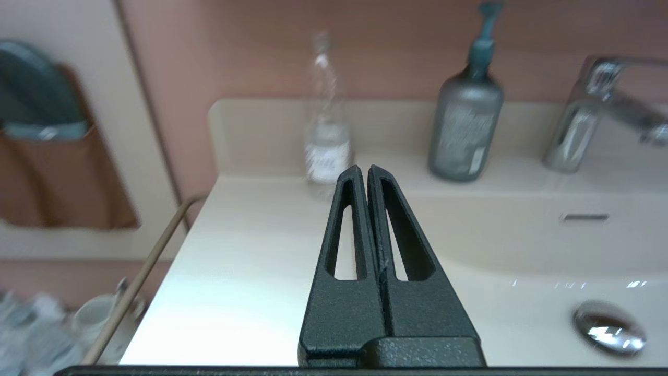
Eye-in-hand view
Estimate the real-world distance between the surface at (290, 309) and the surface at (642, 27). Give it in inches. 22.6 inches
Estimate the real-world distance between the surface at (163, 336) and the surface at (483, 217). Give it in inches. 16.0 inches
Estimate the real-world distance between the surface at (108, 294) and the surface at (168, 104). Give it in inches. 20.8 inches
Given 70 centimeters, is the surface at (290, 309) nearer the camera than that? yes
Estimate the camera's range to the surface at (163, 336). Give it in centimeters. 33.8 centimeters
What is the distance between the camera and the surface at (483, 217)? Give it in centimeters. 45.2 centimeters
